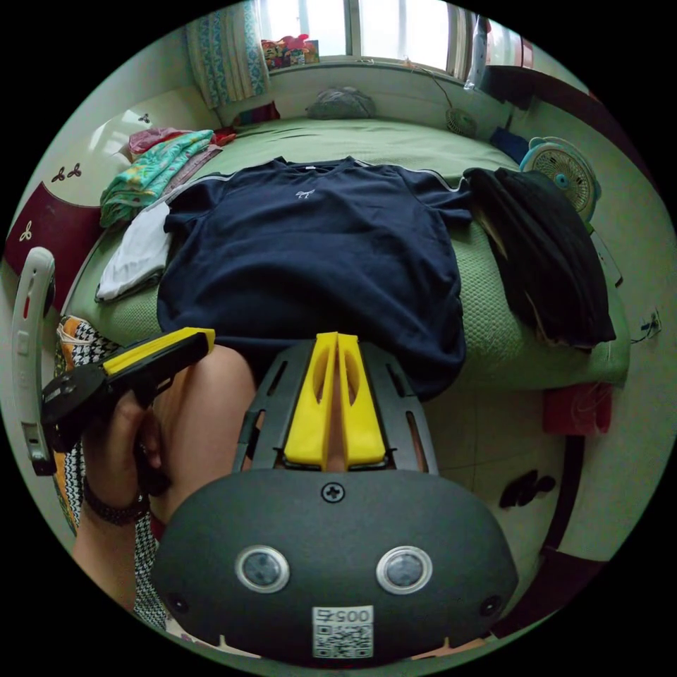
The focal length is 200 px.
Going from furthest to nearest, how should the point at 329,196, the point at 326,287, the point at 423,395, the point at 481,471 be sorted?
the point at 481,471 > the point at 329,196 > the point at 326,287 > the point at 423,395

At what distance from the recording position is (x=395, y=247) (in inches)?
9.60

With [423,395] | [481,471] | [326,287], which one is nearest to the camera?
[423,395]

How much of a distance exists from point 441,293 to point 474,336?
0.241 ft

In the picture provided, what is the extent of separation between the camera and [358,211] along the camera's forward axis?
275 mm

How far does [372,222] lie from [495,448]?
2.787ft

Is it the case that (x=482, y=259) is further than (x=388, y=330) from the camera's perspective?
Yes

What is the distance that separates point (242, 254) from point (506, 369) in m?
0.439

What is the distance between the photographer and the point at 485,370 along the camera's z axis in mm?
231

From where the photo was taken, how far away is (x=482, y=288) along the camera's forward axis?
9.06 inches

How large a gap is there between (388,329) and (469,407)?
630mm

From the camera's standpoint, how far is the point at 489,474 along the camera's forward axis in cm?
51.7

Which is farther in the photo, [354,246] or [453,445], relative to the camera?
[453,445]

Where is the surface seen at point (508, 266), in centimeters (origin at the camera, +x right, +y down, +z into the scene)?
(25.7, -11.7, 22.1)

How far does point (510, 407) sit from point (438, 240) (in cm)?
76.0

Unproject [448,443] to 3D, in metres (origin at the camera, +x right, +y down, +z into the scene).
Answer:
(0.379, 0.350, 0.579)

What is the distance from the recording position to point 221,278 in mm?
260

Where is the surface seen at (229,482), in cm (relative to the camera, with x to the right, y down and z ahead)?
(-3.3, 4.2, 4.4)

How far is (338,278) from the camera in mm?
232

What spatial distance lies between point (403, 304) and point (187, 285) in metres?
0.343

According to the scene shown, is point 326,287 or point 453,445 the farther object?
point 453,445

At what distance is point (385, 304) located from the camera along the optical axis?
222mm

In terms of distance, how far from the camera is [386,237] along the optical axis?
0.251 meters
